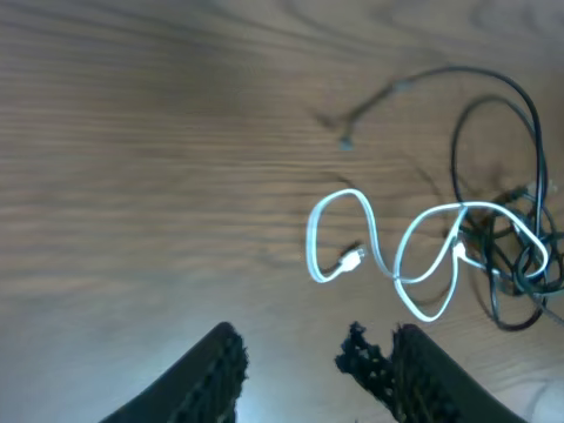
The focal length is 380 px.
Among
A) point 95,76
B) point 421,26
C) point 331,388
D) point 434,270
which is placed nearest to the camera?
point 95,76

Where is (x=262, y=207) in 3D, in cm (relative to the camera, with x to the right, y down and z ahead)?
(-1.6, -0.4, 33.5)

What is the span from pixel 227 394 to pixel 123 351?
235 mm

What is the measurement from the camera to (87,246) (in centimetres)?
29.2

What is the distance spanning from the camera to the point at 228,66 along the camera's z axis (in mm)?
340

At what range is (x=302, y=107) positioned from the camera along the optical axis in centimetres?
35.7

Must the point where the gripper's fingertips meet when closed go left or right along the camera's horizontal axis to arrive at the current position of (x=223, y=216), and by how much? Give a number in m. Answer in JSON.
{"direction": "left", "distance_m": 0.056}

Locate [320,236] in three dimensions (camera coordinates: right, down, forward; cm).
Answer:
(3.5, 2.3, 34.7)

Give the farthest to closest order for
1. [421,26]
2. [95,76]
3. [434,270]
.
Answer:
[421,26], [434,270], [95,76]

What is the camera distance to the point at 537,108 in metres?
0.456

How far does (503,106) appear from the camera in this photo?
438mm

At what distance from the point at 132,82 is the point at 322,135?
0.545 ft

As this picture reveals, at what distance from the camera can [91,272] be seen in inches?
11.47

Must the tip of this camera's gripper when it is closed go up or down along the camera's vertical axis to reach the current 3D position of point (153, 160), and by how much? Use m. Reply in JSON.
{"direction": "up", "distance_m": 0.074}

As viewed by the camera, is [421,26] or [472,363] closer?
[472,363]

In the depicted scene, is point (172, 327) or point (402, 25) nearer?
point (172, 327)

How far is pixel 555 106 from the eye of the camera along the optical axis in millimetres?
467

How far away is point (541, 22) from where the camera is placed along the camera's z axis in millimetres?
477

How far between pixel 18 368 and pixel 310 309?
0.213 meters

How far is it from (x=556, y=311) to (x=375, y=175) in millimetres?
290

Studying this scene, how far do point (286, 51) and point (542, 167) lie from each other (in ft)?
1.129

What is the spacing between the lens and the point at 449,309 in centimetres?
38.1

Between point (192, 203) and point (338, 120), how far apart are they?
160mm

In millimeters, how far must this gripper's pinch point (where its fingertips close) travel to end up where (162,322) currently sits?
234

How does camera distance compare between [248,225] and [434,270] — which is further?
[434,270]

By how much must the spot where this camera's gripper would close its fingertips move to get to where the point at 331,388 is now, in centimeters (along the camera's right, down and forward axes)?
(3.6, 12.3, 24.0)

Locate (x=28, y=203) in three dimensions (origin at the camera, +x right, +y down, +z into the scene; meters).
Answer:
(-0.177, -0.005, 0.285)
